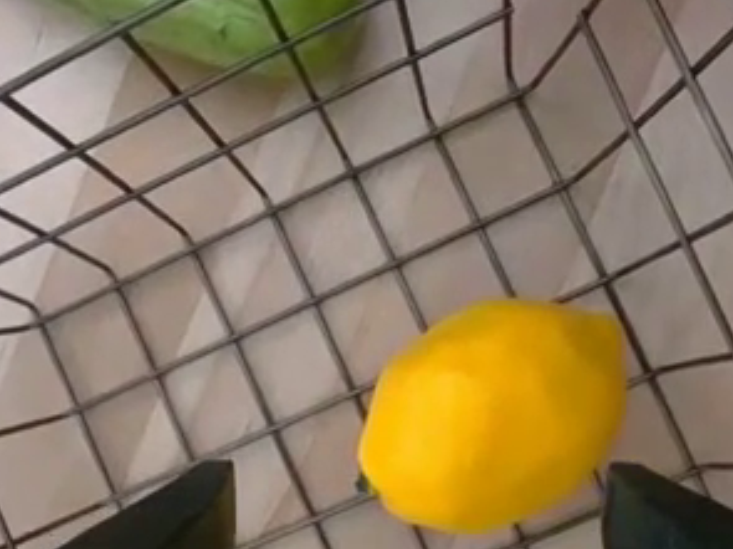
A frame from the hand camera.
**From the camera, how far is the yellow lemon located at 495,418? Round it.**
It's roughly 18 cm from the lens.

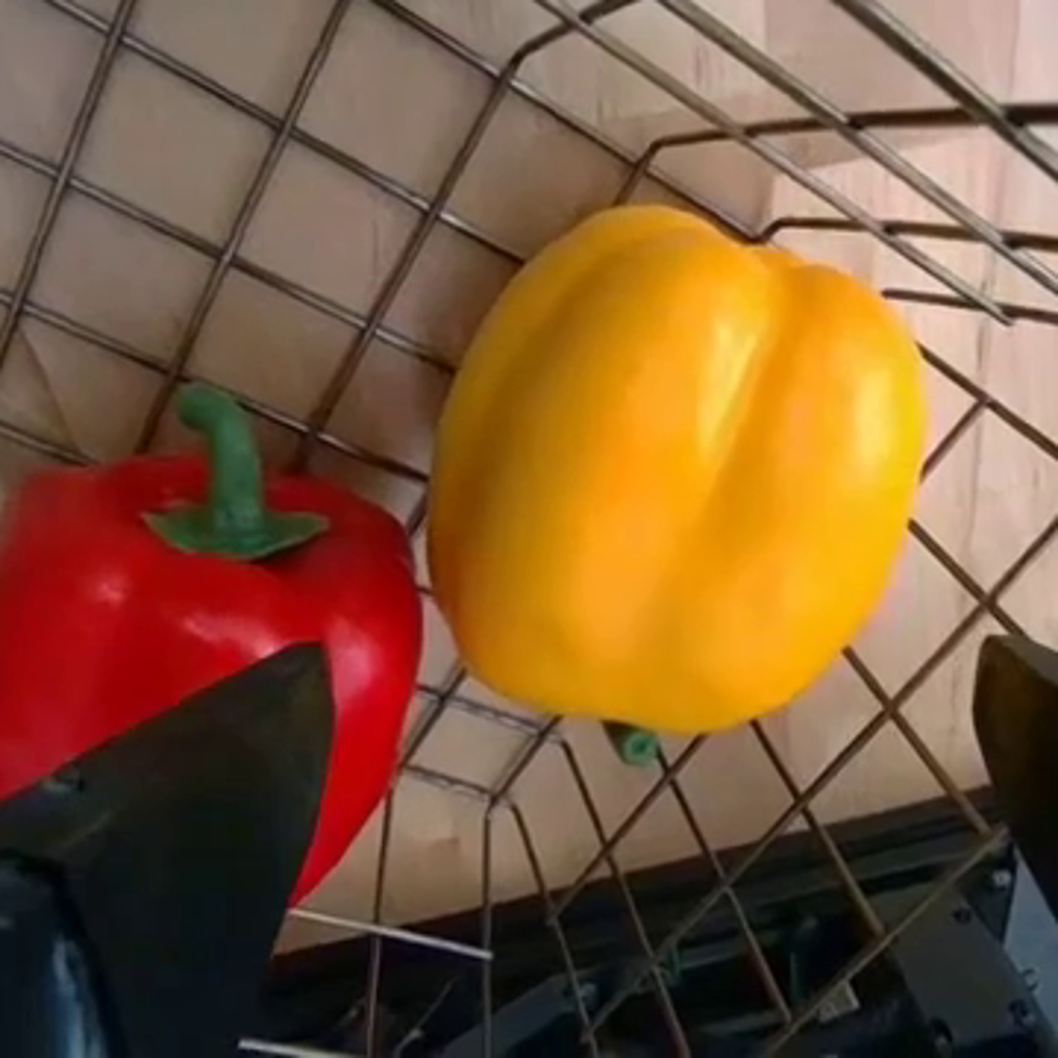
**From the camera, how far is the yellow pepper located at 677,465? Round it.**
It's roughly 13 cm from the lens.

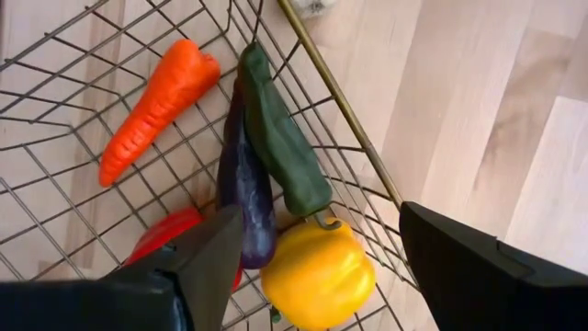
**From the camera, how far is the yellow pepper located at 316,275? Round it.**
It's roughly 21 cm from the lens.

